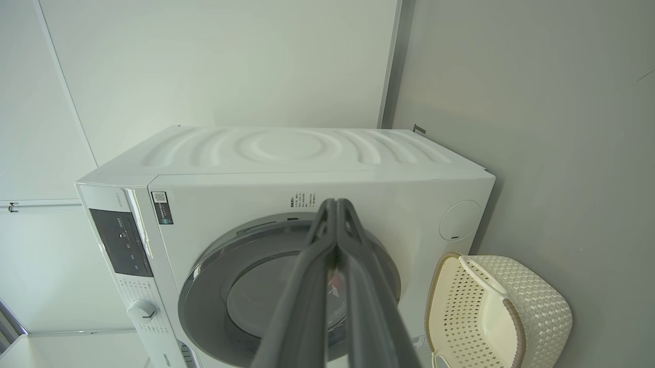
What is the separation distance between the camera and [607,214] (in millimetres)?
294

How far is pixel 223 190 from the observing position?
37.1 centimetres

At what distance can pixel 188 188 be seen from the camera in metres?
0.36

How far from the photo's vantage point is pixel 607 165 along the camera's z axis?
0.29 meters
